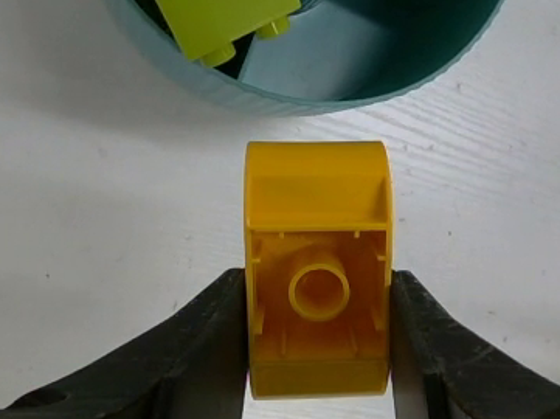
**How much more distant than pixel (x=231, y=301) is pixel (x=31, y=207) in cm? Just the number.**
13.8

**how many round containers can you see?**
there's just one round container.

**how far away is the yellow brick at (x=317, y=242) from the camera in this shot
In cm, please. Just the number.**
13.8

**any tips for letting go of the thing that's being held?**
move it over the container and lower it a bit before opening the jaws, so it doesn't bounce out.

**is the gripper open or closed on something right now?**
closed on a block

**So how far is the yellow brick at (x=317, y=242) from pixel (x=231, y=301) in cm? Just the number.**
2.7

